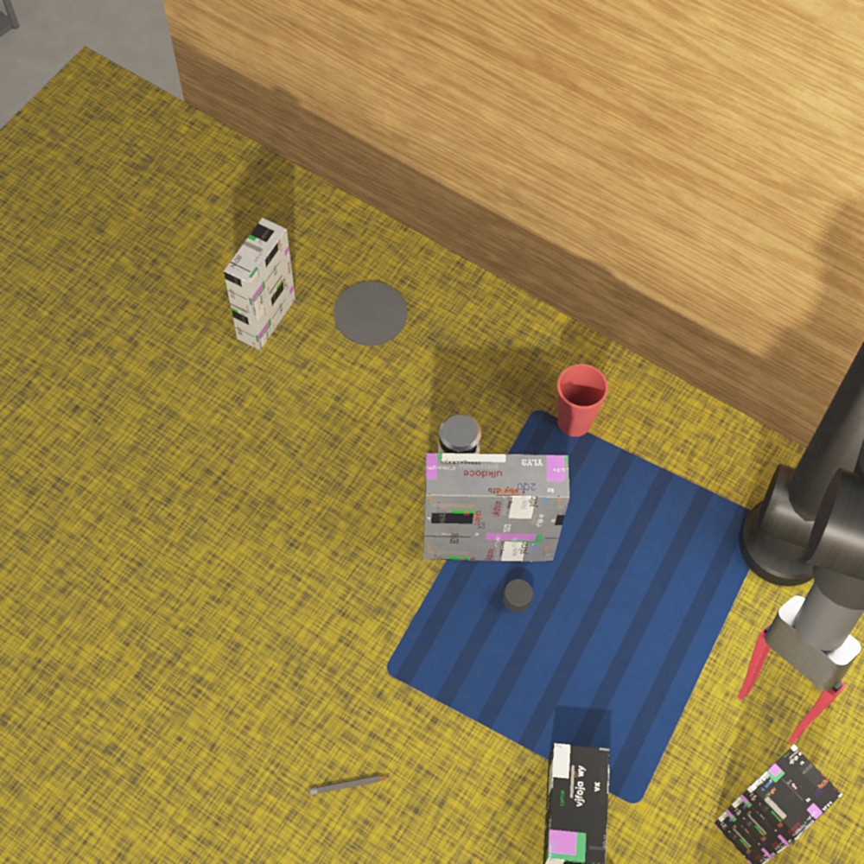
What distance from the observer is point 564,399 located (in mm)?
1838

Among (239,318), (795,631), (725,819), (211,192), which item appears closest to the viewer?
(795,631)

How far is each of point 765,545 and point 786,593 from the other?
70 mm

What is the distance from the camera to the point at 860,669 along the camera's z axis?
5.868 ft

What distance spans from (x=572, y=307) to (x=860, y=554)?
3.953 ft

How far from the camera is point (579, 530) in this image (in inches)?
73.43

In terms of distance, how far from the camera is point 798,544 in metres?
1.750

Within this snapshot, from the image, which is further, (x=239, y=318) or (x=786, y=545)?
(x=239, y=318)

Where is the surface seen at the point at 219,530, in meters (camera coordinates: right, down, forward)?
(-0.280, 0.129, 1.856)

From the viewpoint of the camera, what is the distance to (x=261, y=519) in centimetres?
186.4

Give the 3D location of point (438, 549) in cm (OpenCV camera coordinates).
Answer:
(0.8, 15.0, 180.9)

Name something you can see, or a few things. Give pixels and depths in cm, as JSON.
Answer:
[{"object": "cylinder", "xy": [517, 595], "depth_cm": 179.6}, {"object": "coaster", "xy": [370, 314], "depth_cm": 200.4}]

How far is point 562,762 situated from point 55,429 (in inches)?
32.04

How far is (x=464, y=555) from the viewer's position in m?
1.827

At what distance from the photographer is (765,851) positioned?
160.7 cm

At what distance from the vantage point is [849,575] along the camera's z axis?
1255 millimetres

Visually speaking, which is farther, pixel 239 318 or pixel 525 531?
pixel 239 318

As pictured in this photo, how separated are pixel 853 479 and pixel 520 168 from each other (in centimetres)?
104.2
